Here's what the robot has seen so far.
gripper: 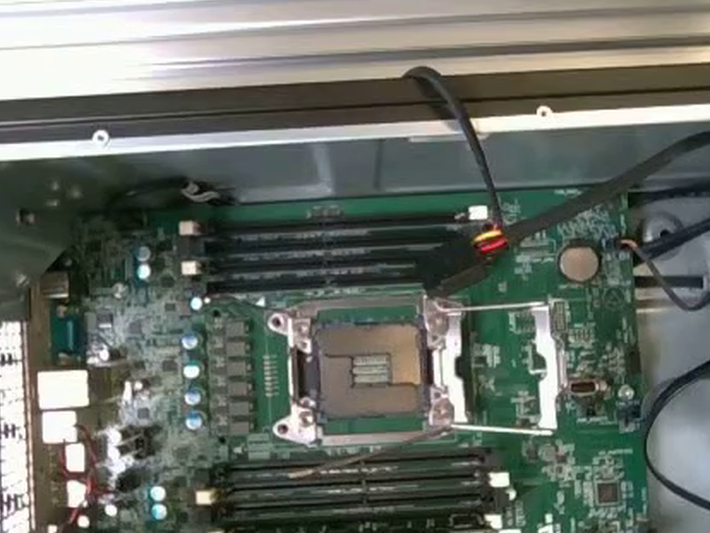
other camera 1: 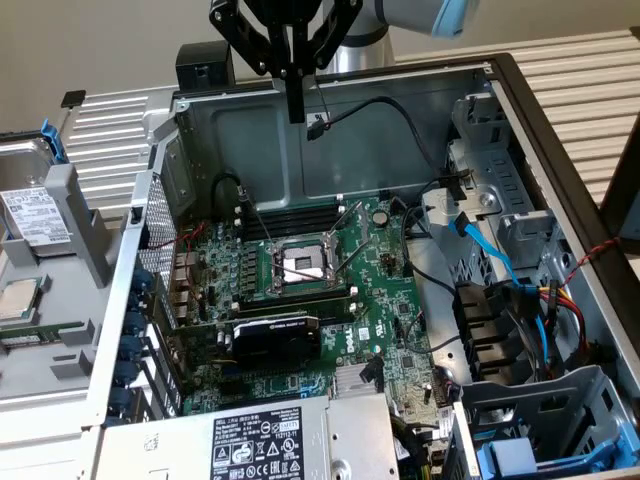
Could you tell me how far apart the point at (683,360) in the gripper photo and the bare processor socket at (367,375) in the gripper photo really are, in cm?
17.7 cm

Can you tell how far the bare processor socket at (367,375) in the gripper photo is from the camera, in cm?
35.5 cm

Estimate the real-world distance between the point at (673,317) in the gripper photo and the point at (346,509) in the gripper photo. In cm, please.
20.9 cm

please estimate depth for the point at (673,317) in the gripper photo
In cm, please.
37.1 cm

